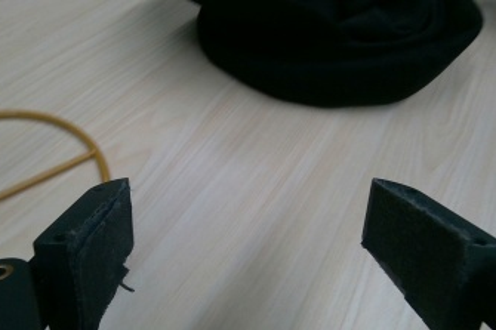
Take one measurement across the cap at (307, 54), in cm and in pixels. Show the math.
Physical span ≈ 19.5 cm
Opposite edges: (206, 54), (459, 54)
Apparent span = 459 − 206 = 253 px
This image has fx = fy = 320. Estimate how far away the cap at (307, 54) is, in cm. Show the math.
Depth = focal length × physical span / apparent span = 320 × 19.5 / 253 = 24.7 cm
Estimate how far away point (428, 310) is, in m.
0.074
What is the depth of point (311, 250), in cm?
18.4
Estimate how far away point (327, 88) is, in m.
0.238
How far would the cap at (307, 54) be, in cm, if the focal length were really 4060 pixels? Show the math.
Depth = focal length × physical span / apparent span = 4060 × 19.5 / 253 = 312.9 cm
